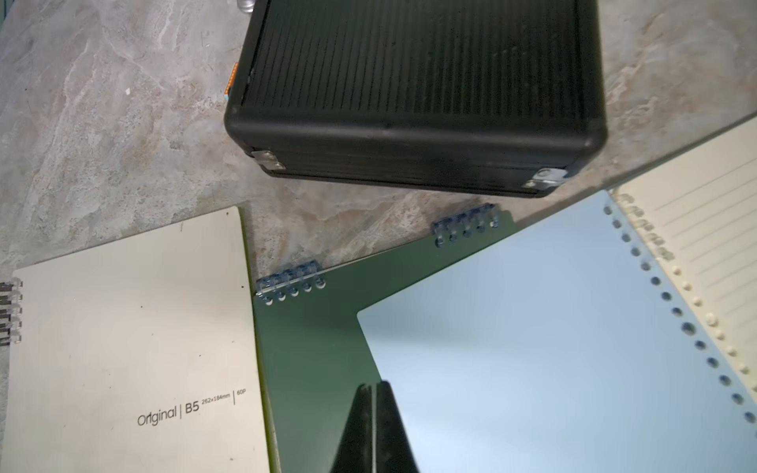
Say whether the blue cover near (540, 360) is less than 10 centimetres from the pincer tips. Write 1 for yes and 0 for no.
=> 0
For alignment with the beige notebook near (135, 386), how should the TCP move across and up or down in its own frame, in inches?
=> Left: 6.5 inches; down: 3.1 inches.
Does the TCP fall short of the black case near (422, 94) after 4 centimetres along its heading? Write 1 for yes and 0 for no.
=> 1
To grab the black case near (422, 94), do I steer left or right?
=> Right.
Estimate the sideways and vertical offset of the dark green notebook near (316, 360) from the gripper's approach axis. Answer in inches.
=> Left: 1.5 inches; down: 2.3 inches.
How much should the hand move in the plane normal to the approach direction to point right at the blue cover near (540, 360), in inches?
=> Right: 4.0 inches; down: 1.8 inches.
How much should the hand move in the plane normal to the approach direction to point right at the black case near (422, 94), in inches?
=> Right: 1.0 inches; up: 3.5 inches.
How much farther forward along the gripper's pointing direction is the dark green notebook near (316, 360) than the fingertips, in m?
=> 0.061 metres.
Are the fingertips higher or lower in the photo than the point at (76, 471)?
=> Higher.
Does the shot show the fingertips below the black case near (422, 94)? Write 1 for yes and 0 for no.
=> 1.
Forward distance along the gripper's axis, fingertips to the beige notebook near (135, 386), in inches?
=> 2.3 inches.
